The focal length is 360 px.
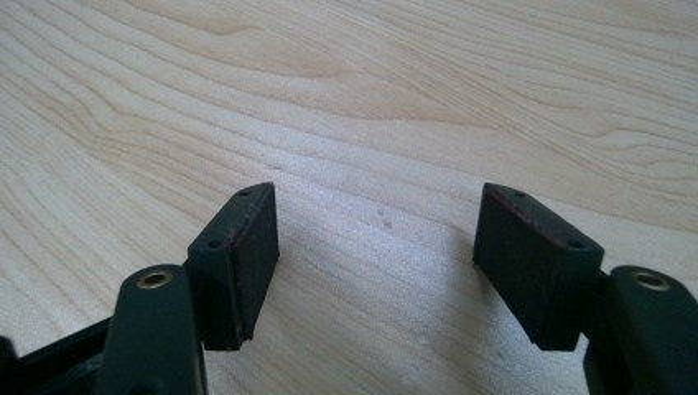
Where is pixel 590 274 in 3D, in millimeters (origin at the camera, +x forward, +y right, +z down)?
(65, 44, 14)

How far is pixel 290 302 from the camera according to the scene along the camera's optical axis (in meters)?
0.104

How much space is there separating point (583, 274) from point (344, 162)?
8.0 centimetres

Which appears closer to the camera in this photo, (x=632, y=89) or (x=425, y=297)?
(x=425, y=297)

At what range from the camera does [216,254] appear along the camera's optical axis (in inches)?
2.51

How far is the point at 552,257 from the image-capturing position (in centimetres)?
6.7

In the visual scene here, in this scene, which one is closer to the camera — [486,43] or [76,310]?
[76,310]

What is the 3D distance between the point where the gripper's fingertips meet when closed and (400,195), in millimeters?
14

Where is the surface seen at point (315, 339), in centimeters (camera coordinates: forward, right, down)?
(9.9, -0.9, 3.9)

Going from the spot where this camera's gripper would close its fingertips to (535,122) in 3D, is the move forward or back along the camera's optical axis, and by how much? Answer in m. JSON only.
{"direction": "forward", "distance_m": 0.023}

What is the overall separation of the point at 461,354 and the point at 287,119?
9.8 centimetres

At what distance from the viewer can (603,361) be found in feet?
0.201

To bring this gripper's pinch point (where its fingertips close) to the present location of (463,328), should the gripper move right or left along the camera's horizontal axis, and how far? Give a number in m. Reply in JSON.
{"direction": "right", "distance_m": 0.023}

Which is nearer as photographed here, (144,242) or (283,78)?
(144,242)

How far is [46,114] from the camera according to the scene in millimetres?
137

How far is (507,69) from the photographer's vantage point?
149 mm

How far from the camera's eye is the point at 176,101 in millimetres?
140

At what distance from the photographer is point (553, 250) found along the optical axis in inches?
2.62

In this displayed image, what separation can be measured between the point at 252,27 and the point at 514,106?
4.61 inches

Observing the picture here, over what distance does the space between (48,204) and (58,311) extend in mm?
38

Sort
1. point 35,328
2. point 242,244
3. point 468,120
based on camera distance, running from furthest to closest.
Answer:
point 468,120 > point 35,328 > point 242,244

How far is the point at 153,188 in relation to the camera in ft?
0.399

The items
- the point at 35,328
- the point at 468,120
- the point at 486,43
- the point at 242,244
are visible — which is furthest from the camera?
the point at 486,43

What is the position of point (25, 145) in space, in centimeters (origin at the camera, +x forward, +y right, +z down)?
(13.0, -11.8, -1.9)

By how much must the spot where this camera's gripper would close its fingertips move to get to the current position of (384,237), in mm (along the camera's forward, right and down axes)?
(0, 2, 6)

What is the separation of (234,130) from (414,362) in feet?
0.324

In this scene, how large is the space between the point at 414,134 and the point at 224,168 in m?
0.069
